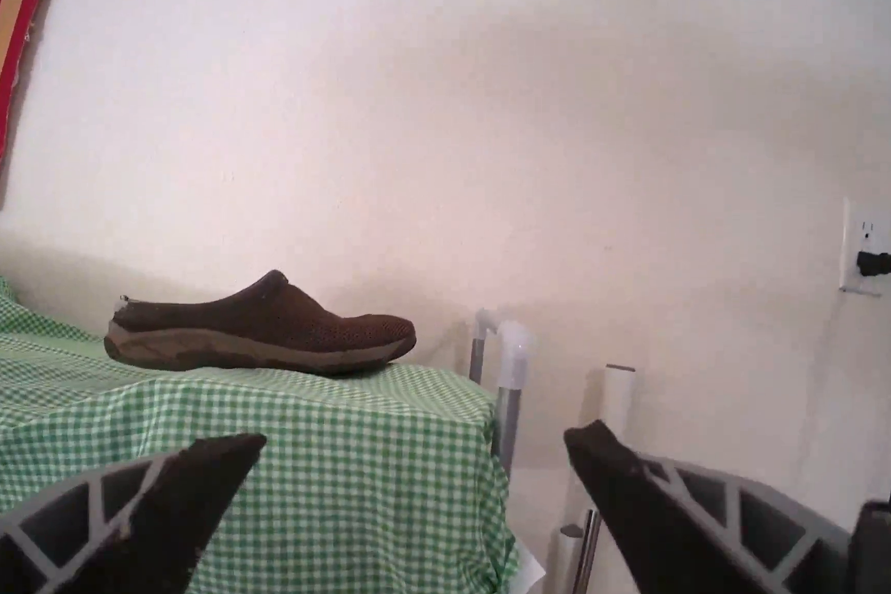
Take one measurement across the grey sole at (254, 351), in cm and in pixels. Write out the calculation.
Actual span ≈ 22.8 cm
Opposite edges: (105, 344), (392, 359)
Span in the image = √((392 − 105)² + (359 − 344)²) = 287 px
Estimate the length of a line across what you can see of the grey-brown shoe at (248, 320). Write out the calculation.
Actual span ≈ 25.0 cm
Opposite edges: (113, 316), (413, 326)
Span in the image = √((413 − 113)² + (326 − 316)²) = 300 px
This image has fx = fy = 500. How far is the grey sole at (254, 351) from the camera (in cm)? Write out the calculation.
Distance from the camera = focal length × actual span ÷ span in the image = 500 × 22.8 ÷ 287 = 39.7 cm
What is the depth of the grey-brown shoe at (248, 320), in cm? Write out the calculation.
Distance from the camera = focal length × actual span ÷ span in the image = 500 × 25.0 ÷ 300 = 41.7 cm
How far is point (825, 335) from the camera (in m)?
0.54
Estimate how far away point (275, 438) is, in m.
0.25
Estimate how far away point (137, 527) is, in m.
0.07
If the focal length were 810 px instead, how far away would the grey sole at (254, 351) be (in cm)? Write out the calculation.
Distance from the camera = focal length × actual span ÷ span in the image = 810 × 22.8 ÷ 287 = 64.3 cm
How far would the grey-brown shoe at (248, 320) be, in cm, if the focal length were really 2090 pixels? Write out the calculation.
Distance from the camera = focal length × actual span ÷ span in the image = 2090 × 25.0 ÷ 300 = 174.2 cm
